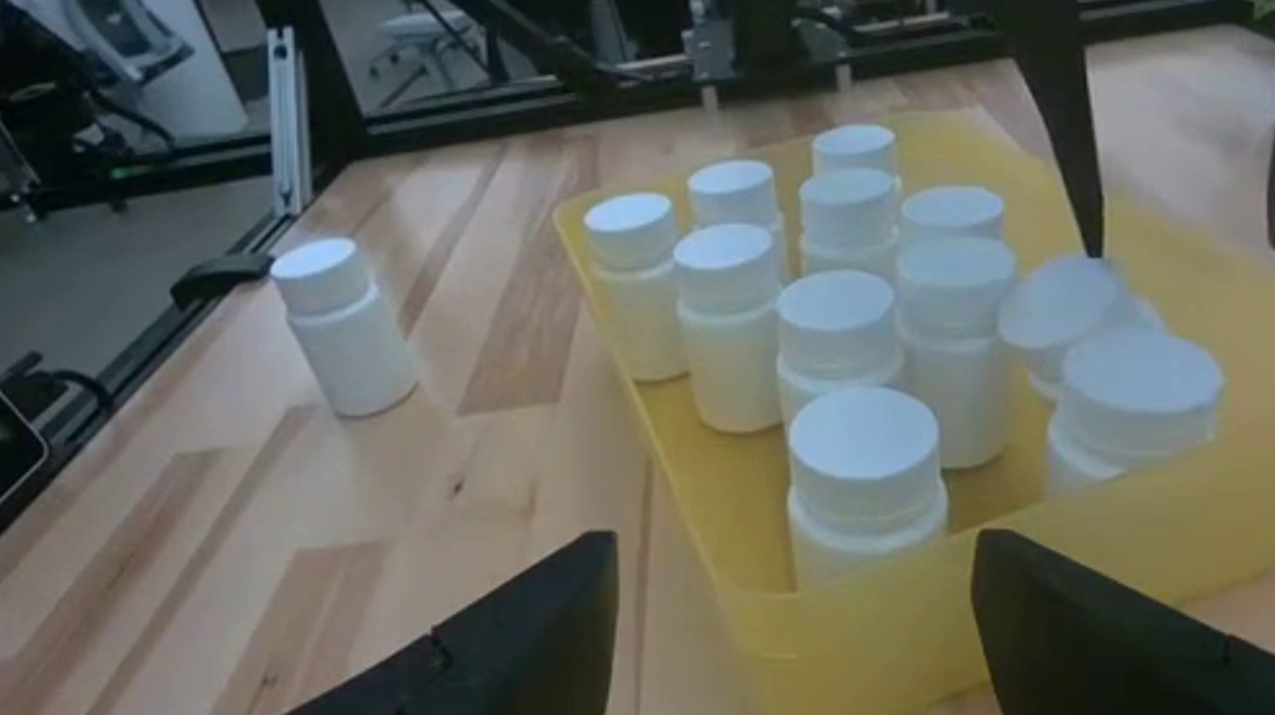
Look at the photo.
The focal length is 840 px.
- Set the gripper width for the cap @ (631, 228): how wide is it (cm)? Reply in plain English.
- 3.3 centimeters or so.
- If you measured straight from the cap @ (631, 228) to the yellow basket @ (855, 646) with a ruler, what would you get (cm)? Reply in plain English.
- The distance is about 19.2 centimeters.
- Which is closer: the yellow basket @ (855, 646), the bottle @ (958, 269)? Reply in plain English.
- the yellow basket
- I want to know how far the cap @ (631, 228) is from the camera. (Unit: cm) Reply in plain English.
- Depth: 32.1 centimeters.
